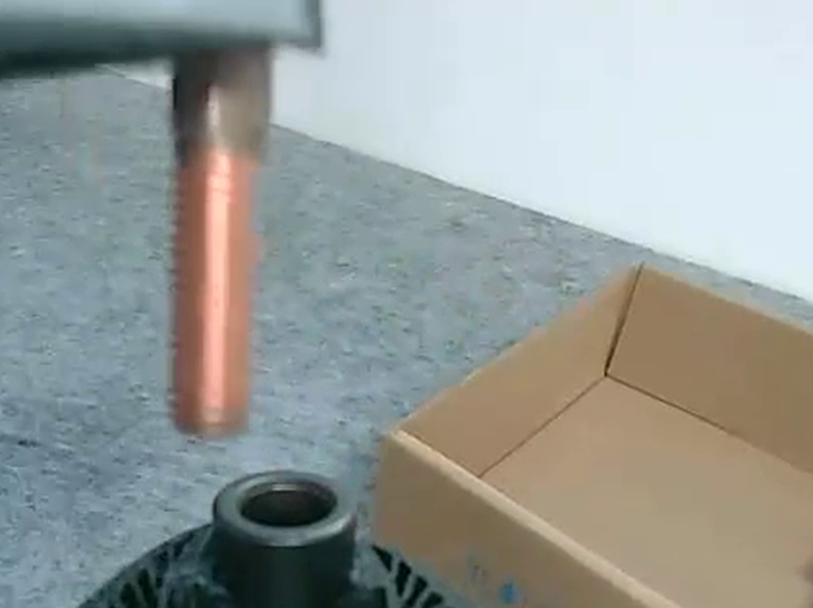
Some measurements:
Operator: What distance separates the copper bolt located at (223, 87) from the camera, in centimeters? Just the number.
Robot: 10
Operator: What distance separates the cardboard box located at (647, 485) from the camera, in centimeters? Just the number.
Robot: 30
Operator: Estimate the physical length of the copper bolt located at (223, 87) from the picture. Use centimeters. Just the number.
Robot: 4
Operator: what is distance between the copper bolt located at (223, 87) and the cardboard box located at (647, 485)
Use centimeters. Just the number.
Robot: 24
